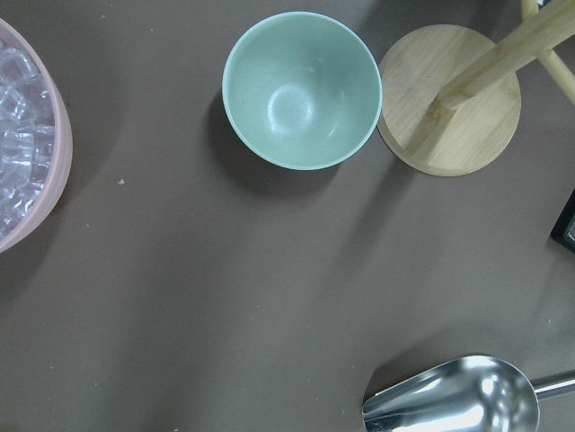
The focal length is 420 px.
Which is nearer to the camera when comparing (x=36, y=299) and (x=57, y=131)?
(x=57, y=131)

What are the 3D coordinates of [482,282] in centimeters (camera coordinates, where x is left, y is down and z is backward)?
(-19.0, 6.6, -40.7)

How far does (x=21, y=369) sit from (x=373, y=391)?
0.316 metres

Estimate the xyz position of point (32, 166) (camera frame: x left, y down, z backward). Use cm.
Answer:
(18.8, -3.5, -30.4)

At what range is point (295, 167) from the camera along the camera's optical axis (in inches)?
13.37

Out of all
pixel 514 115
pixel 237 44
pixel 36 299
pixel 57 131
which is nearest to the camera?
pixel 57 131

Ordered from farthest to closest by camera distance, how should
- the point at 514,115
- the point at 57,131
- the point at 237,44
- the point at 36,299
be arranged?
the point at 514,115 > the point at 36,299 > the point at 237,44 > the point at 57,131

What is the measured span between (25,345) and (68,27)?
11.41 inches

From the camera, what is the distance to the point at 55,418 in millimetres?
362

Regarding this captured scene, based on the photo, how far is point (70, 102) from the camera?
1.247ft

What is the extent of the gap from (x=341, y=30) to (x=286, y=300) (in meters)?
0.243

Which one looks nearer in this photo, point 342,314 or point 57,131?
point 57,131

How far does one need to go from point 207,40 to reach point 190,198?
152mm

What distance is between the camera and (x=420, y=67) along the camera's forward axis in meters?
0.405

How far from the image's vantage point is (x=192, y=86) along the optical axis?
1.285 feet

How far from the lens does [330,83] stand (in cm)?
38.5

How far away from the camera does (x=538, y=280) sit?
413mm

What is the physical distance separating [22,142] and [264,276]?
0.222 meters

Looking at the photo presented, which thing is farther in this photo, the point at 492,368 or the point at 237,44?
the point at 492,368

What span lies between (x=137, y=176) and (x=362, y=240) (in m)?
0.218

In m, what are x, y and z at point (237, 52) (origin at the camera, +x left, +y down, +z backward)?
(0.042, -0.133, -0.342)

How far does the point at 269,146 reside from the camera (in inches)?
14.50

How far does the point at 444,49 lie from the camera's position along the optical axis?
408mm
